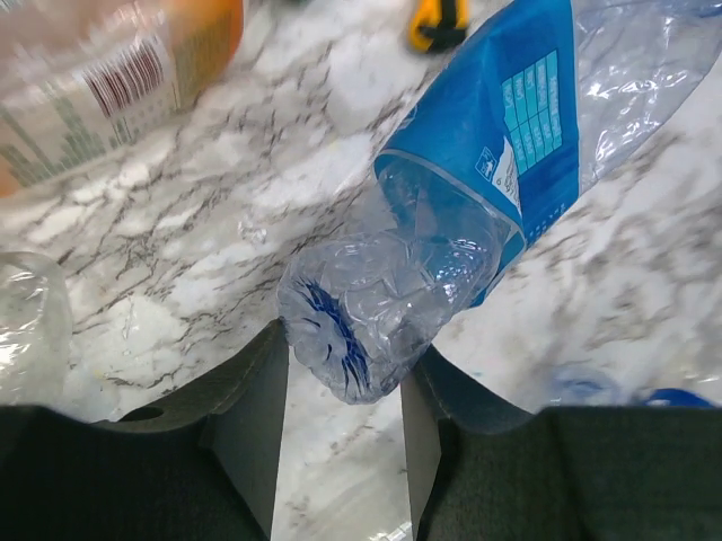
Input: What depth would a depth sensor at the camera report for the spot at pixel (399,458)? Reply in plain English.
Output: About 242 mm.
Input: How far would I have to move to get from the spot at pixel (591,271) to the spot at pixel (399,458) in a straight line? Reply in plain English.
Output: Around 183 mm, point to point.
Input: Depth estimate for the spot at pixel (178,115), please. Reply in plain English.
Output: Approximately 214 mm.
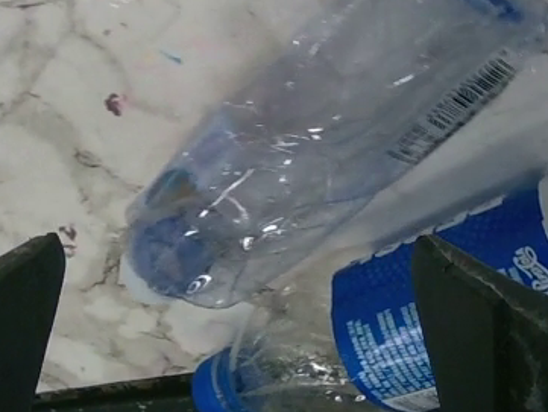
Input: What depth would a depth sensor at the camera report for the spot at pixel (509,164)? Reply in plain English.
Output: About 203 mm.
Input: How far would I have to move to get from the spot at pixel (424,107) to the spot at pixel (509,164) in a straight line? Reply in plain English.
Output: Around 36 mm, point to point.
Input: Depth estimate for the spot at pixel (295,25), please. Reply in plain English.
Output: Approximately 202 mm.
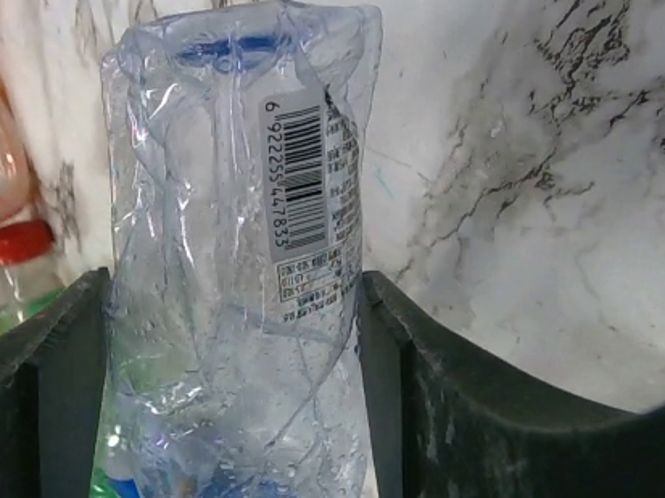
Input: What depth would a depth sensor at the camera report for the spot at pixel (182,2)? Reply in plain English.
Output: About 224 mm.
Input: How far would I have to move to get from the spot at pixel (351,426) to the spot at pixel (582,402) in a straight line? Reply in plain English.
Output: Around 88 mm, point to point.
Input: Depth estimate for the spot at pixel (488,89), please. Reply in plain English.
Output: Approximately 165 mm.
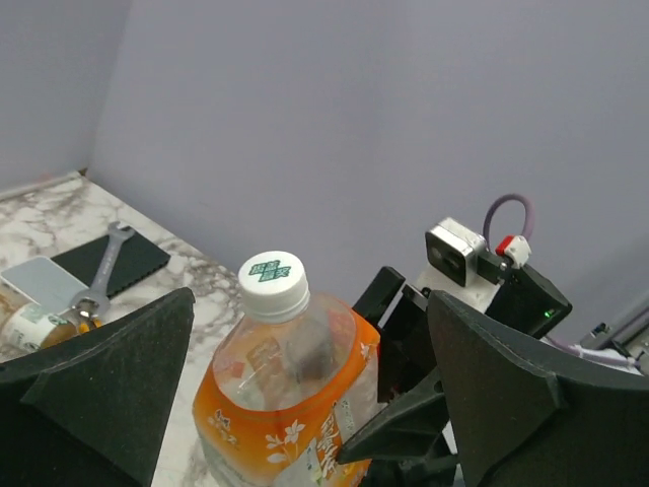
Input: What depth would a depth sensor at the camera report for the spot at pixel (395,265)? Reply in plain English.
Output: About 776 mm.
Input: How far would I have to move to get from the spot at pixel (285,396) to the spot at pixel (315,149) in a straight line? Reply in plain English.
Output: Around 585 mm, point to point.
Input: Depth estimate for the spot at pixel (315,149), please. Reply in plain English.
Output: Approximately 722 mm.
